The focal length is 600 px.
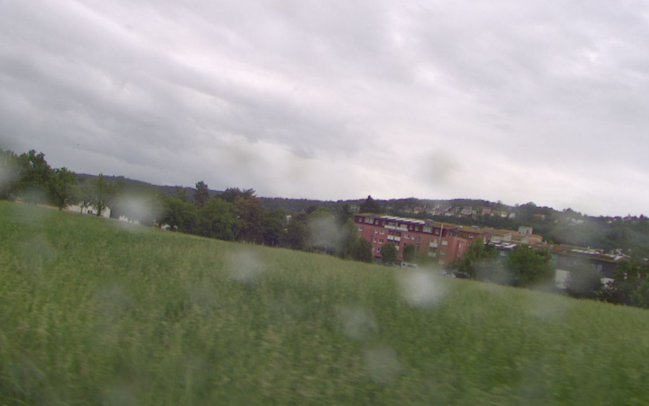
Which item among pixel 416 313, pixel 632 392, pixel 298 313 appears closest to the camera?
pixel 632 392

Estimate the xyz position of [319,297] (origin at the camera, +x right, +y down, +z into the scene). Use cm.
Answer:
(-11, 156, 1030)

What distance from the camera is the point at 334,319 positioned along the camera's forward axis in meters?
8.25

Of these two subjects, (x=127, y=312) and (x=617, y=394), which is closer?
(x=617, y=394)

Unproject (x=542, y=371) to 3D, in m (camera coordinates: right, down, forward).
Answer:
(2.17, 1.63, 6.17)

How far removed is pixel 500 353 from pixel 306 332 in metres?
2.20

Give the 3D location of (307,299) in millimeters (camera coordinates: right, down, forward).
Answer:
(-296, 1576, 10169)

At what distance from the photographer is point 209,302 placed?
753 cm

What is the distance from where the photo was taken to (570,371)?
5.69 metres

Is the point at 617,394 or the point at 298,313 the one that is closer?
the point at 617,394

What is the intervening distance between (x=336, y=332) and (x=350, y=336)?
2.00ft

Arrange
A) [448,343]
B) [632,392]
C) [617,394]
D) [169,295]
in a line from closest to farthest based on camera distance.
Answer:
[632,392]
[617,394]
[448,343]
[169,295]

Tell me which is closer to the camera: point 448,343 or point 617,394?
point 617,394

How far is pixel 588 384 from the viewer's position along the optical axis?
6.21m

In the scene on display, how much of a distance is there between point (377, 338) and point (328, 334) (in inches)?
24.8

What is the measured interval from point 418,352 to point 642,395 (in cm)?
209

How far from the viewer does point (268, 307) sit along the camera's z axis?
7665 millimetres

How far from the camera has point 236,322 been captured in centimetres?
684

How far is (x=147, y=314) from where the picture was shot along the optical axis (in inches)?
269

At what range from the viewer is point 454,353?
712cm

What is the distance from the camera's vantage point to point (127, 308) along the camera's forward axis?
7.01m

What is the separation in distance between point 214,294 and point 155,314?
1.26m

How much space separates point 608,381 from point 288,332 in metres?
3.41
